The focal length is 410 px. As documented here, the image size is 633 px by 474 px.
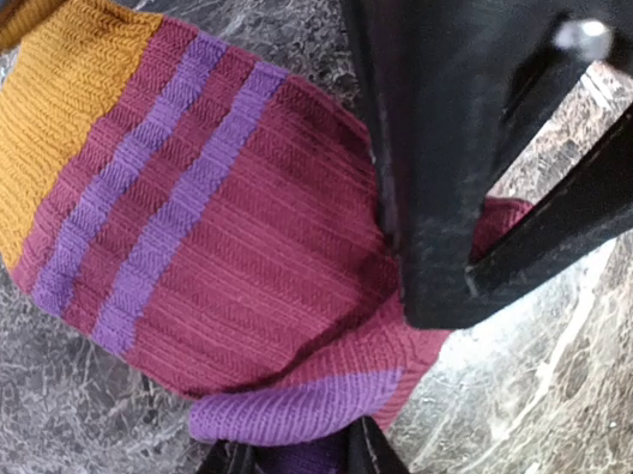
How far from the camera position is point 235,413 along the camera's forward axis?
80 mm

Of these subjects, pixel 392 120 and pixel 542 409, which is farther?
pixel 542 409

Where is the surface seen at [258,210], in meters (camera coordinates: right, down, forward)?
(-0.013, -0.006, 0.092)

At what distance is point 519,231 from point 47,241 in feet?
0.347

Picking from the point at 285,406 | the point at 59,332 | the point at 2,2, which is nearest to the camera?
the point at 2,2

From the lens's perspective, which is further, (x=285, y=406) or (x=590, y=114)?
(x=590, y=114)

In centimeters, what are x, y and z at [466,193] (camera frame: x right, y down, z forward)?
(1.9, -0.5, 4.8)

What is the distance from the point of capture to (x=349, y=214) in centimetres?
9.4

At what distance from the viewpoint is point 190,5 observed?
11.1cm

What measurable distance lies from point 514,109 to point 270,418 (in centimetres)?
8.4

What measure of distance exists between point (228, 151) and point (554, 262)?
7.3 centimetres

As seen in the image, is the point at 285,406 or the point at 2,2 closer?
the point at 2,2

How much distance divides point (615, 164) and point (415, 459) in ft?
0.300

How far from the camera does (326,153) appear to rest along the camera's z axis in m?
0.094

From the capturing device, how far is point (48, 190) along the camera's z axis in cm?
9.0

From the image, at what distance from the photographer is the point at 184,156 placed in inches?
3.63

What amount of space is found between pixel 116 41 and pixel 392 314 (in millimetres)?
102

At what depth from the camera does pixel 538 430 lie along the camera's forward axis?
10.4cm

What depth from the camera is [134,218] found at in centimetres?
9.0

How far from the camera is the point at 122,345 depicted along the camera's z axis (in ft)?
0.297

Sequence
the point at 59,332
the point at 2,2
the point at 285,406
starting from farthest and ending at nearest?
1. the point at 59,332
2. the point at 285,406
3. the point at 2,2

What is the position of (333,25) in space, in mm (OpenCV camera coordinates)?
(6, -63, 112)
